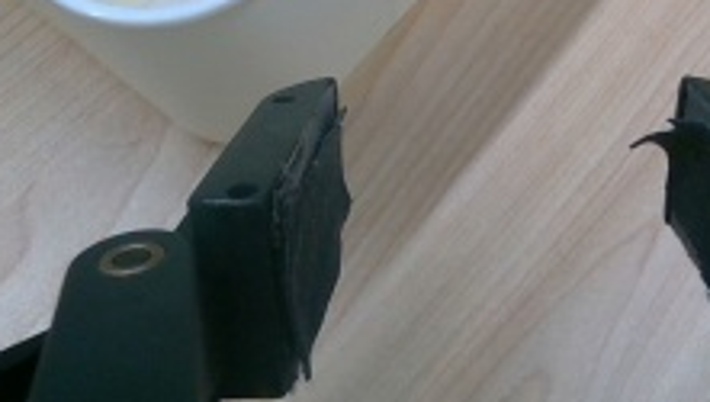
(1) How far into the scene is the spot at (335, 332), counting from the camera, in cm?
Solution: Around 17.6 centimeters.
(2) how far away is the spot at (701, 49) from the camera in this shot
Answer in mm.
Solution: Somewhere near 188 millimeters.
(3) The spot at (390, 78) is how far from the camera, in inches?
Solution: About 7.6 inches from the camera.
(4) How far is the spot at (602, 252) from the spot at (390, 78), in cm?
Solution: approx 7.4 centimeters
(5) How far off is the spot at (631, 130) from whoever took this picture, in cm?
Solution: Looks like 18.3 centimeters.
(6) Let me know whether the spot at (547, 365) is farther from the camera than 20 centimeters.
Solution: Nope
